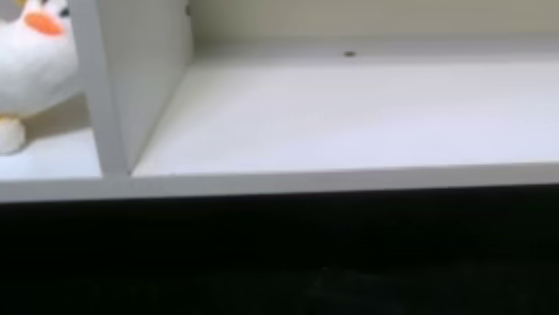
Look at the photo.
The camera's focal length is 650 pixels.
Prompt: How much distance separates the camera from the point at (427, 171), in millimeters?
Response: 307 millimeters

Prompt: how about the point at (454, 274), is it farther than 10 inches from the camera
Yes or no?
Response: yes

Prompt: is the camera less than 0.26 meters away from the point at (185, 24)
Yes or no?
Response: no

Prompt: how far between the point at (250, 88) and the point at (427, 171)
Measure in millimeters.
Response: 143 millimeters

